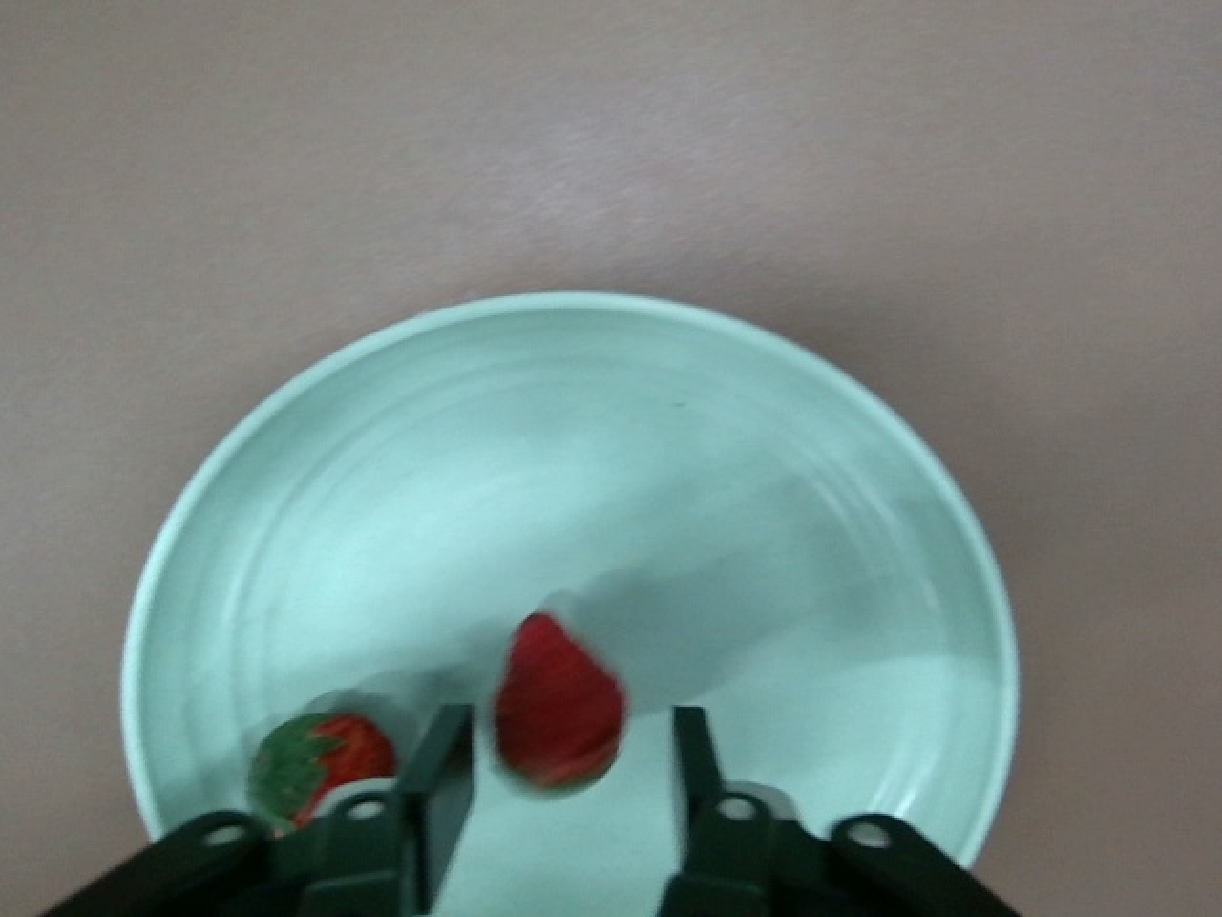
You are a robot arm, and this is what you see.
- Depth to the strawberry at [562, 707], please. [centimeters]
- Somewhere near 15.5 cm.
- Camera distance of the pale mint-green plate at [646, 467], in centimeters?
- It's roughly 17.1 cm from the lens.
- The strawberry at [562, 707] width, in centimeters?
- Around 2.8 cm, I'd say.
